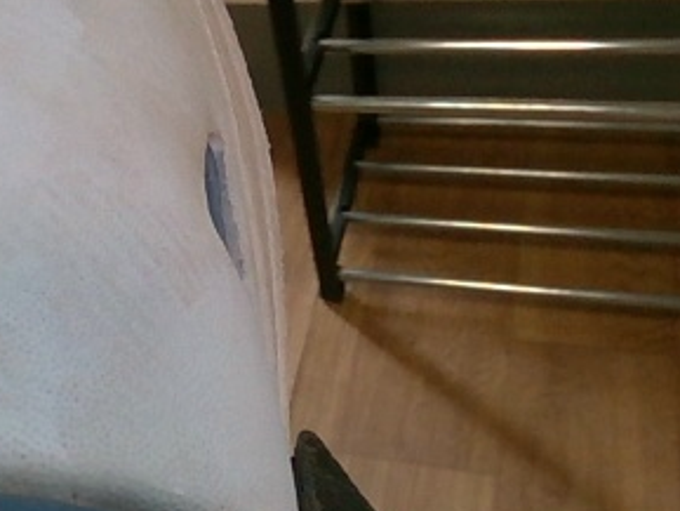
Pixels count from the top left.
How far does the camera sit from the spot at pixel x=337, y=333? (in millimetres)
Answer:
718
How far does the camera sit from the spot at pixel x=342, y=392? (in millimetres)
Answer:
683
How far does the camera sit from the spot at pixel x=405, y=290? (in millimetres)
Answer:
737
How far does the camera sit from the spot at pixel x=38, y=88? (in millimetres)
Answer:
76
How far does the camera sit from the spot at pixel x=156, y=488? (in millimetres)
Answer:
66
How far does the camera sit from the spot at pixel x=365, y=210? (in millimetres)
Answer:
784
